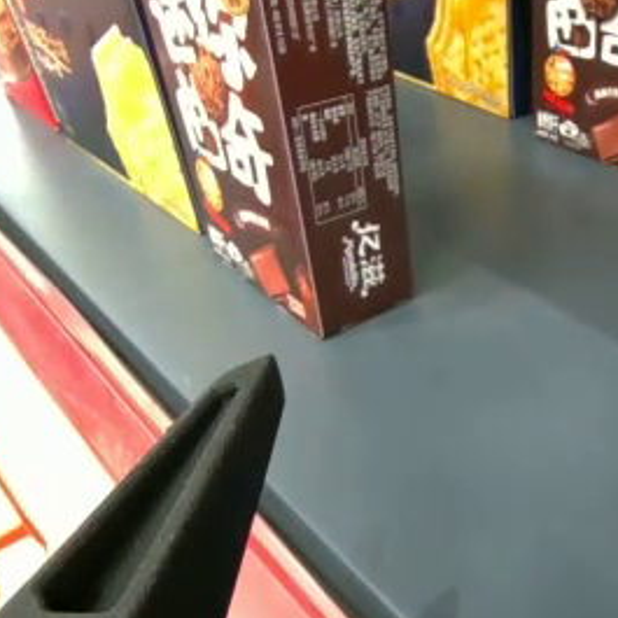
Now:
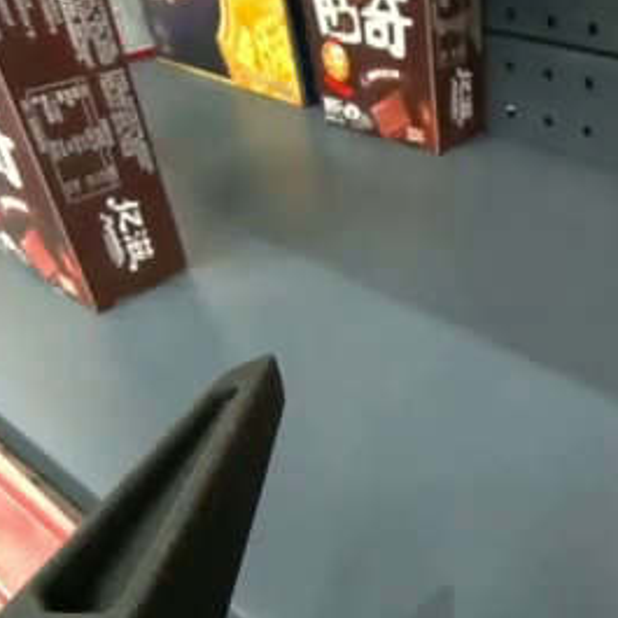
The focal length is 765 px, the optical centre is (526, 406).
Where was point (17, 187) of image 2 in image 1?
[264, 204]
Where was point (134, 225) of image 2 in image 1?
[371, 249]
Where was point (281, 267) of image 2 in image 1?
[511, 302]
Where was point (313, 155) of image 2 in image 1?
[525, 174]
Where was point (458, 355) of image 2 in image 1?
out of view
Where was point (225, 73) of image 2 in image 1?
[428, 78]
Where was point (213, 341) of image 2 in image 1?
[449, 384]
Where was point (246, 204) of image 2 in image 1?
[464, 225]
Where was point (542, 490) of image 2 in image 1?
out of view
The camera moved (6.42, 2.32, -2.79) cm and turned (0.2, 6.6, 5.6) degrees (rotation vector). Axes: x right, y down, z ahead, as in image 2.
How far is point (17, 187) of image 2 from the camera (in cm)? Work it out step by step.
Match in image 1: (264, 204)
Lens distortion: too large to triangulate
Depth by eye ≈ 29.9 cm
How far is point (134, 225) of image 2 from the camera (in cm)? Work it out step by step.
Match in image 1: (371, 249)
Lens distortion: small
Corrected for the turn = (371, 249) rotated by (-0.2, -6.6, -5.6) degrees = (262, 268)
Disparity in x = 262 - 134 = 128 px
Pixels from centre = 262 - 526 = -264 px
Depth = (focal length * move right - pixels from centre * move ahead) / disparity = (765 * 6.42 - (-264) * (-2.79)) / 128 = (4911.3 - 736.56) / 128 = 4174.74 / 128 = 32.6 cm
